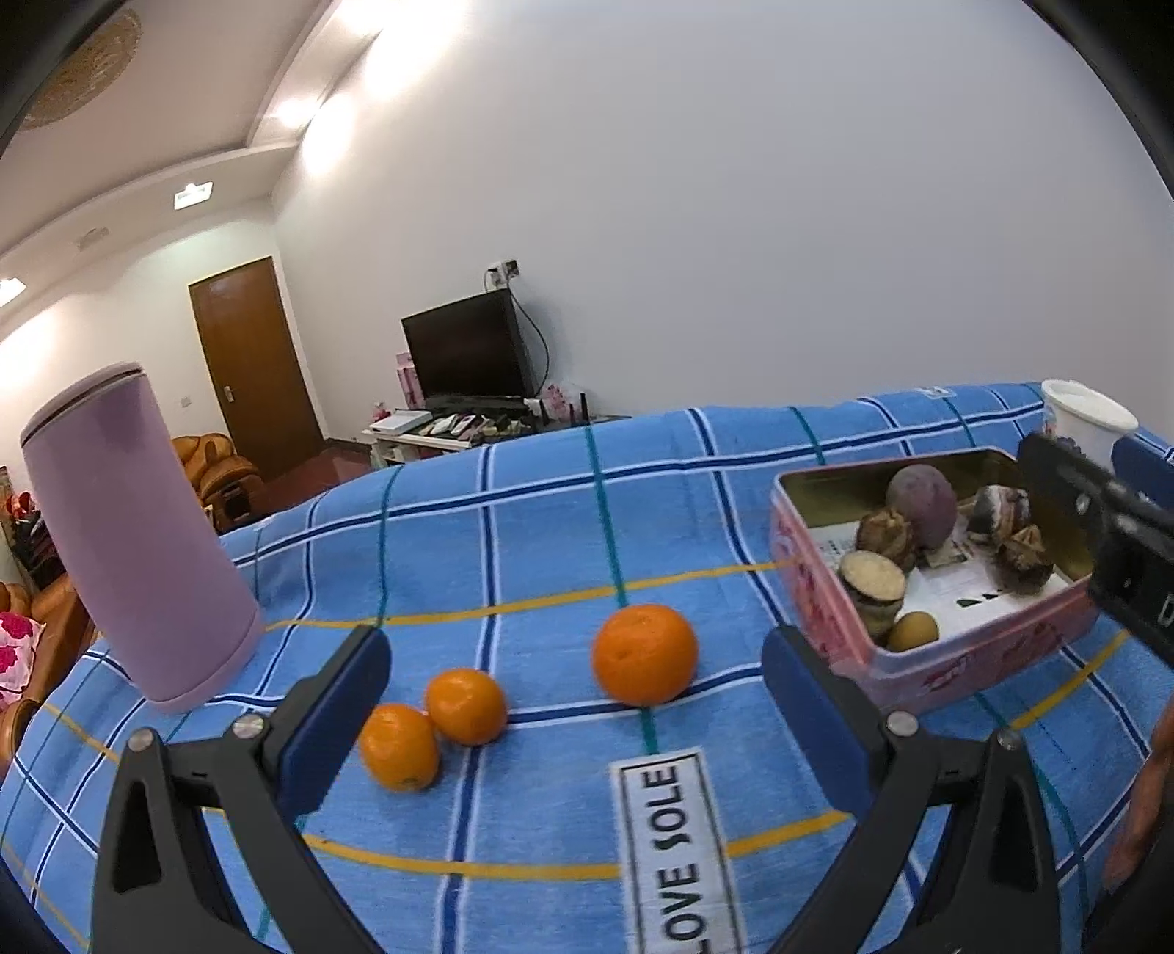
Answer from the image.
Side to side, the width of the largest orange at (643, 656) is about 5cm.
A straight line from the round purple fruit at (923, 506) to the white label reading LOVE SOLE at (679, 843) would be 22cm long.
The straight-line distance between the largest orange at (643, 656) and the small yellow-brown fruit at (914, 632) is 12cm.
Comparing the blue checked cloth at (513, 544) and the round purple fruit at (923, 506), the more distant object is the blue checked cloth.
